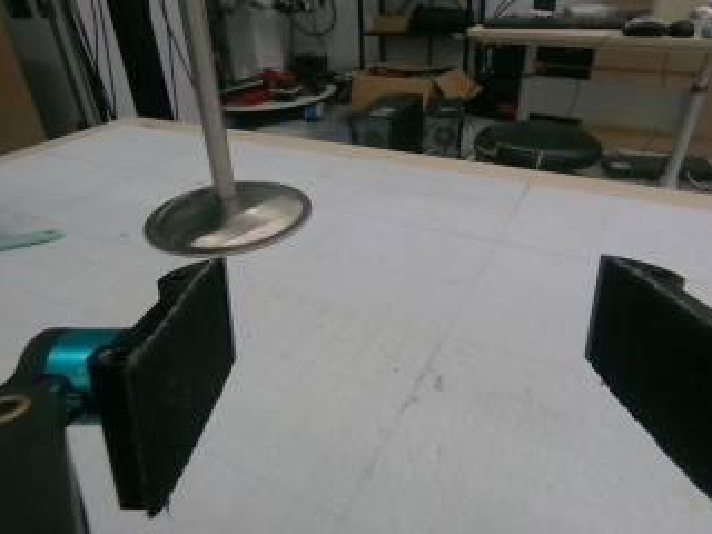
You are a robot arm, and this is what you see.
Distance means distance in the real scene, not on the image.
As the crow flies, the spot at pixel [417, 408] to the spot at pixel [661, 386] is 17.1 cm.
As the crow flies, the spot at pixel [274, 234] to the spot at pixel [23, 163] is 40.6 cm.
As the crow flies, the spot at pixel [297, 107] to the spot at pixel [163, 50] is 164.8 cm.
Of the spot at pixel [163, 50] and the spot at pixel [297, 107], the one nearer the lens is the spot at pixel [163, 50].
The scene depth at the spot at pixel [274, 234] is 40.1 cm.
